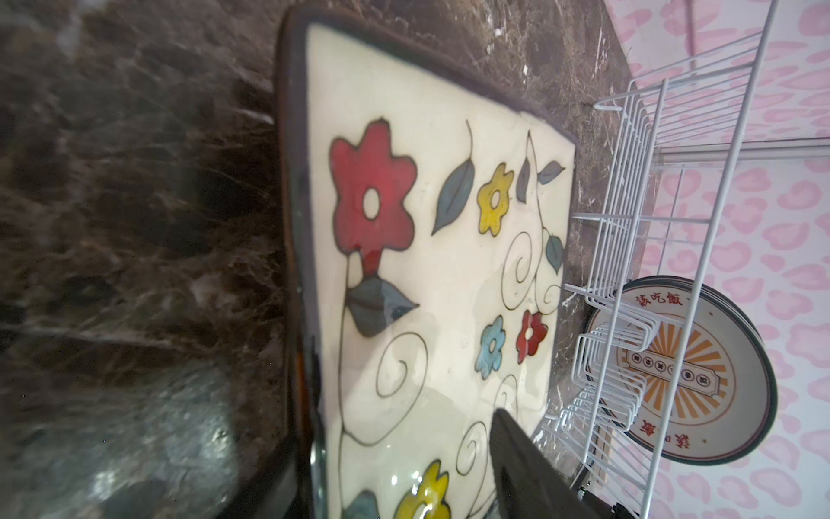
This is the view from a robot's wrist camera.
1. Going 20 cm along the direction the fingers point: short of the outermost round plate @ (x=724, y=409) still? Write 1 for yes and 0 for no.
0
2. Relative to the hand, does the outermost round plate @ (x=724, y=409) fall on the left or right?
Right, no doubt.
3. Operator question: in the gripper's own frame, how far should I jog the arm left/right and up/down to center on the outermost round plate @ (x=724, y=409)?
Shift 0.338 m to the right and 0.180 m down.
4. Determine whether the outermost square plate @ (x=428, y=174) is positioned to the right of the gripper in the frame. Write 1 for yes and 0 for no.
1
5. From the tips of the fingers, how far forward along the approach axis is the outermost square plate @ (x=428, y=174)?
Approx. 0.046 m.
